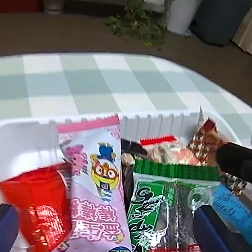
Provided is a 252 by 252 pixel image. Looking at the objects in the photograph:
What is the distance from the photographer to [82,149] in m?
0.161

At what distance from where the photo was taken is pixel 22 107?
25.6 cm

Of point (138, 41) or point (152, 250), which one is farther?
point (138, 41)

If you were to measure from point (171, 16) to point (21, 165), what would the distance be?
192.6 cm

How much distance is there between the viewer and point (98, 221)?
126 millimetres

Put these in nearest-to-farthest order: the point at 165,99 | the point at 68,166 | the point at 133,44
the point at 68,166 → the point at 165,99 → the point at 133,44

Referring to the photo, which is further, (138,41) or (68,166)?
(138,41)

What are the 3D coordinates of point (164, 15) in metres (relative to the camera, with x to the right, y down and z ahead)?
(0.323, -0.900, 1.853)

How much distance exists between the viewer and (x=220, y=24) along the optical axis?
1873 mm

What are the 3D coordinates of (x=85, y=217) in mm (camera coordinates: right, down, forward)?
(-21, 49, 125)

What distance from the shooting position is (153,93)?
1.130 feet

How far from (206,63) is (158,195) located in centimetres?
172.9

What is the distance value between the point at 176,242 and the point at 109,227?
40mm

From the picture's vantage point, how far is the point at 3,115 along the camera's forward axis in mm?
240

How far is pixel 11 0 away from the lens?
1438 millimetres

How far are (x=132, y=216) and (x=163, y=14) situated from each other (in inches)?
78.46

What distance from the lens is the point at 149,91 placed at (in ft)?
1.140
